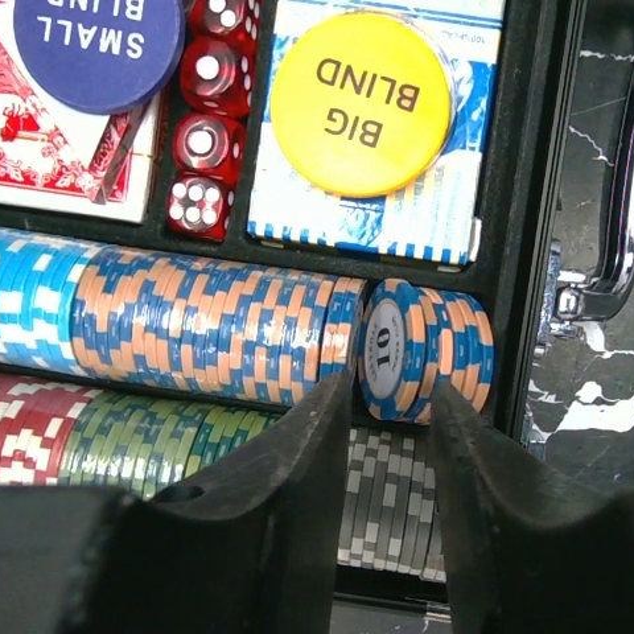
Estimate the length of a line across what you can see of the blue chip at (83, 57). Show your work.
Physical size: about 4.5 cm
Opposite edges: (21, 57), (180, 57)
Apparent size = 180 - 21 = 159 px
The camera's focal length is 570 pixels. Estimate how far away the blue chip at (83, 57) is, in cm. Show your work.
Depth = focal length * physical size / apparent size = 570 * 4.5 / 159 = 16.1 cm
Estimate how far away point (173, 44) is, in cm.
15.4
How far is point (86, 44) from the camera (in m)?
0.155
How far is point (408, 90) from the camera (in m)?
0.152
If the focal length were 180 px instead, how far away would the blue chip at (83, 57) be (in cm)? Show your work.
Depth = focal length * physical size / apparent size = 180 * 4.5 / 159 = 5.1 cm
